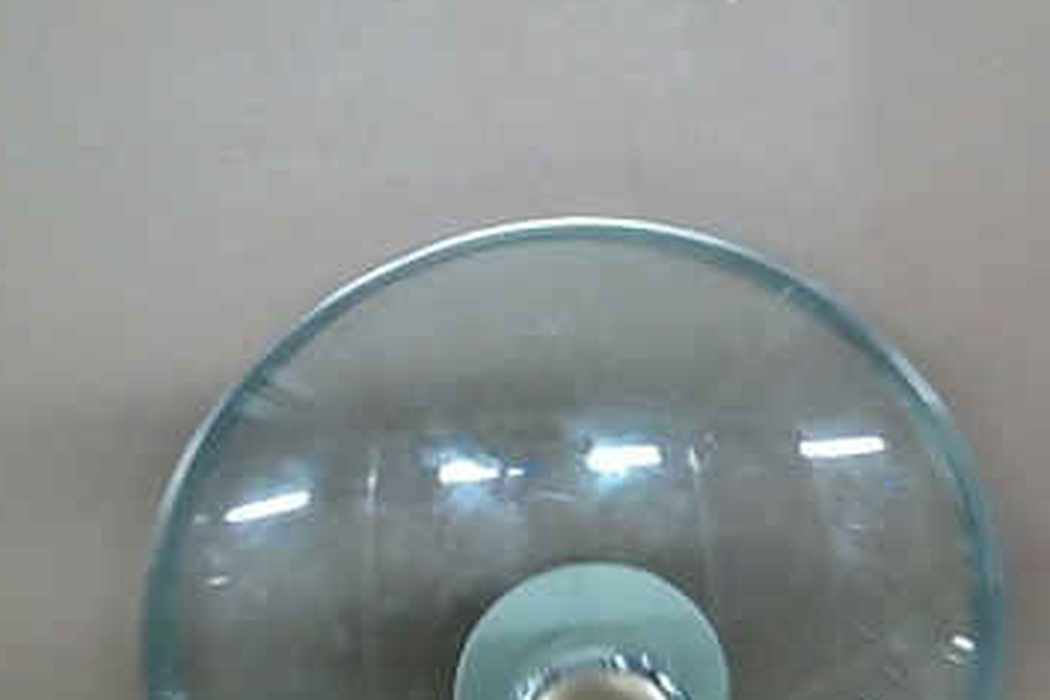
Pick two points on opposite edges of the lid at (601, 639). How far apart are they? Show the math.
Real size ≈ 24.0 cm
Edges: (143, 639), (1004, 639)
Apparent size = 1004 - 143 = 861 px
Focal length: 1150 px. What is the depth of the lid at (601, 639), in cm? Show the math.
Distance from the camera = focal length * real size / apparent size = 1150 * 24.0 / 861 = 32.1 cm
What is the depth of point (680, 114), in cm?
30.8
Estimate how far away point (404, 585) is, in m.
0.32
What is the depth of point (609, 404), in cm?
31.6
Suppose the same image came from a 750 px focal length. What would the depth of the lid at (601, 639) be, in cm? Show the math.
Distance from the camera = focal length * real size / apparent size = 750 * 24.0 / 861 = 20.9 cm
